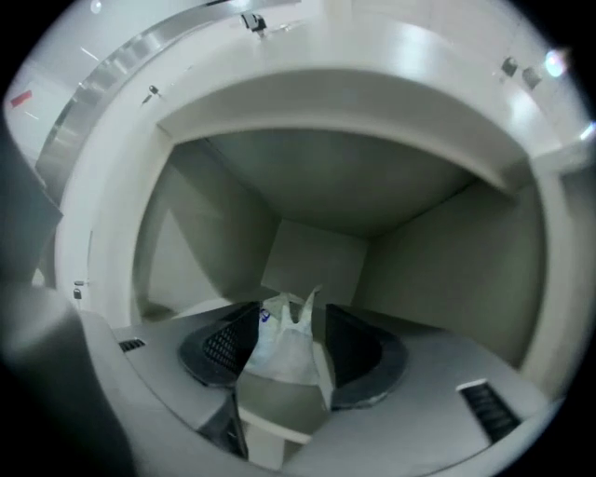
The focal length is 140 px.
How far from the spot at column 301, row 281 is the spot at column 289, row 235, in centimeters? Number only.
15.0
Depth check: which is nearer the camera, the spot at column 264, row 215 or the spot at column 301, row 281?
spot at column 264, row 215
Estimate depth: the spot at column 195, row 247. Report lengths in centimeters. Number only.
17.8
What's the depth to the spot at column 425, row 194, in centimeters? Number only.
11.6
I'm trying to figure out how much farther back the spot at column 271, row 271 is than the spot at column 227, row 195. Any idea, in centimeters? Number only.
22.8
Range to the spot at column 289, row 235, in centimeters? Number only.
44.5
